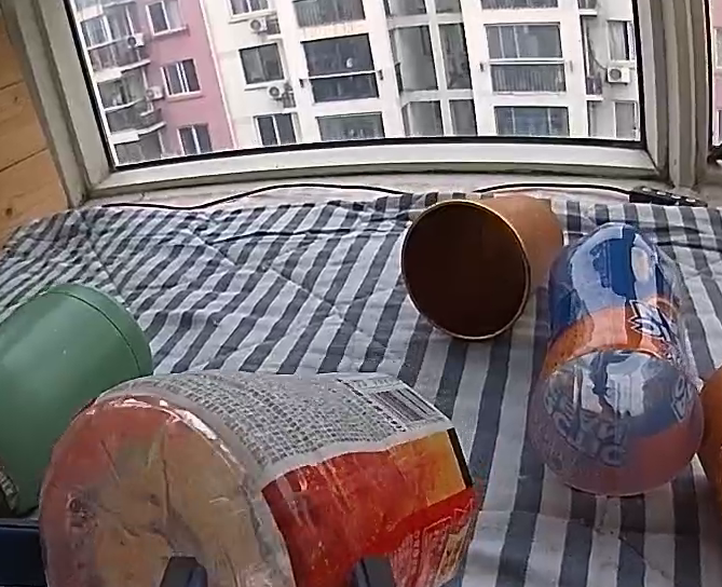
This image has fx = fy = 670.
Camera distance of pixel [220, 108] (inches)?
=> 29.3 in.
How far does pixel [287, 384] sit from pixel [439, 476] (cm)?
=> 4.5 cm.
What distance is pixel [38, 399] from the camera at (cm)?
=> 25.7 cm.
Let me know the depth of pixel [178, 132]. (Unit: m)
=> 0.774 m.
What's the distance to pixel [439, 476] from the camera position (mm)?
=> 159 mm.
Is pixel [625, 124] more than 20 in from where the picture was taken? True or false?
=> True.
